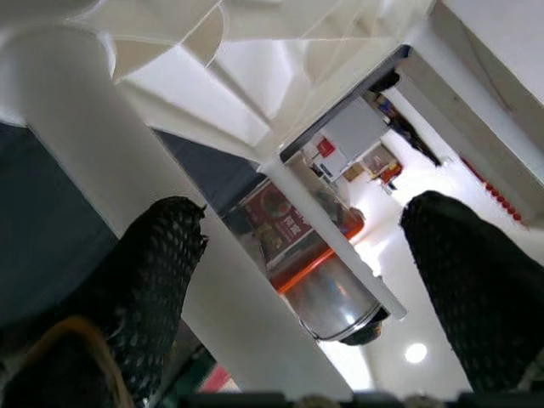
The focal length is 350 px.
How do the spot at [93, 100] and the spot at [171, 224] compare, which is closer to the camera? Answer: The spot at [171, 224] is closer.
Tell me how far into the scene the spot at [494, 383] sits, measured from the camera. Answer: About 65 millimetres from the camera.
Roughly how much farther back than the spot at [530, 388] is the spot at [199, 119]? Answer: The spot at [199, 119] sits 237 millimetres further back.
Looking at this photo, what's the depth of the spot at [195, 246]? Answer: About 97 millimetres from the camera.
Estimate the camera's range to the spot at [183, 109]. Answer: 263 millimetres, roughly.
